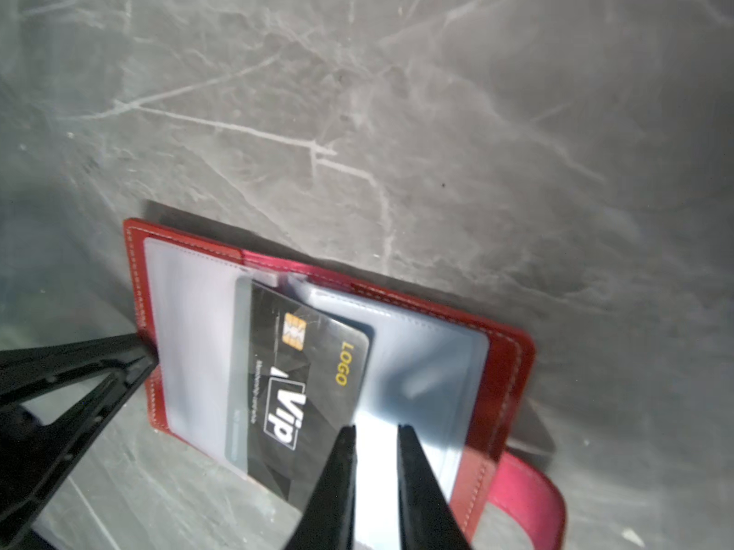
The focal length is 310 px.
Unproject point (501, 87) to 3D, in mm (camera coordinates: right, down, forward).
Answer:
(34, -45, 77)

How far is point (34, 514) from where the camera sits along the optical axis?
0.132 meters

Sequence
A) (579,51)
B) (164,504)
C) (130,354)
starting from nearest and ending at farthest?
(579,51)
(130,354)
(164,504)

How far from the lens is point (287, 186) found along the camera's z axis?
0.350 feet

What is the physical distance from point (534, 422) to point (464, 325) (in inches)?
1.48

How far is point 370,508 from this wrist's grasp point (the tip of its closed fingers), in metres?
0.043

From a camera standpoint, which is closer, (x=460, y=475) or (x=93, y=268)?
(x=460, y=475)

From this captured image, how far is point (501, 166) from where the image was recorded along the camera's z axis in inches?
3.22

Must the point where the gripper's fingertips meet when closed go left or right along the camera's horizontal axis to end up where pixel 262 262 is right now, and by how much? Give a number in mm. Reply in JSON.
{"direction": "left", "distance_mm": 39}

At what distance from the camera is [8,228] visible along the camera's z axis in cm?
17.7

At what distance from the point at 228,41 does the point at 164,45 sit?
0.095ft

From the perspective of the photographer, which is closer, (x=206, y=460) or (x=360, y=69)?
(x=360, y=69)

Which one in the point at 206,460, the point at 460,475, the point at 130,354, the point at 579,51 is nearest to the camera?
the point at 579,51

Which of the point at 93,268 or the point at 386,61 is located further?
the point at 93,268

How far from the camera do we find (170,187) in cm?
12.6

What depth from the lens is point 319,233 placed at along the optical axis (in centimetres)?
10.7

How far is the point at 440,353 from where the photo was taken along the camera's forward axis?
97 millimetres

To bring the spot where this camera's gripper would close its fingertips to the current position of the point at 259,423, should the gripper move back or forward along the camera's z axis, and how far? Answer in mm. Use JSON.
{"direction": "forward", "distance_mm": 34}

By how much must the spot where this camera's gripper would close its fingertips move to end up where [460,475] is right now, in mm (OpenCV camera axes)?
(30, 14, 7)

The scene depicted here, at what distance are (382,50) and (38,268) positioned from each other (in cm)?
21.7

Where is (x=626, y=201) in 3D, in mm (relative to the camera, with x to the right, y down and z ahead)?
(64, -17, 74)

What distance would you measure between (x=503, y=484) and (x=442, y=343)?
0.052 metres

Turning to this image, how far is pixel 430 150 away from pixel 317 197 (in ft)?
0.130

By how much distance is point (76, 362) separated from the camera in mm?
131

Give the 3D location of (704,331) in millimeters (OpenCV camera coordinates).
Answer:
(85, 13, 76)

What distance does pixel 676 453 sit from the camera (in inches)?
3.36

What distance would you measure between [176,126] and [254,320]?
75mm
